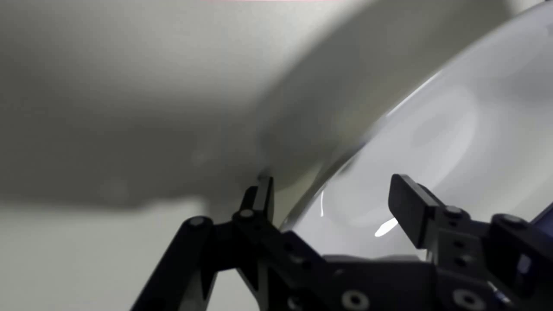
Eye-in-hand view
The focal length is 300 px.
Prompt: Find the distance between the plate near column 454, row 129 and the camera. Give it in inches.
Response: Around 7.7in.

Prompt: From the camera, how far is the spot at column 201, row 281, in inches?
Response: Maybe 3.8in.

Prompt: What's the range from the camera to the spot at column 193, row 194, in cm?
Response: 14.0cm, roughly.

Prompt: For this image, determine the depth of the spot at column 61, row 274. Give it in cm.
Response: It's about 13.8cm away.

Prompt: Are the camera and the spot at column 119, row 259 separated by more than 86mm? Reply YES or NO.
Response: YES

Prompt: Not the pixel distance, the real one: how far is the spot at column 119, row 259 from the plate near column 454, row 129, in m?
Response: Just about 0.213m.

